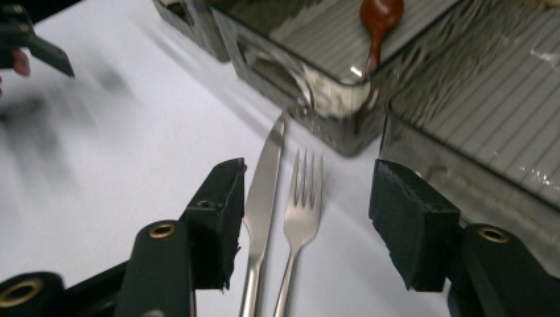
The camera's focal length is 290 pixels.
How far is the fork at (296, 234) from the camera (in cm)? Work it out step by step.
True size ≈ 1.9 cm
Edge pixels: (284, 233), (313, 237)
Size in the image = √((313 − 284)² + (237 − 233)²) = 29 px
Depth = focal length × true size ÷ size in the image = 290 × 1.9 ÷ 29 = 19.0 cm
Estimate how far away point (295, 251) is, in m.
0.183
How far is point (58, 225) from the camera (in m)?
0.230
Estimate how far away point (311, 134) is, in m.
0.230
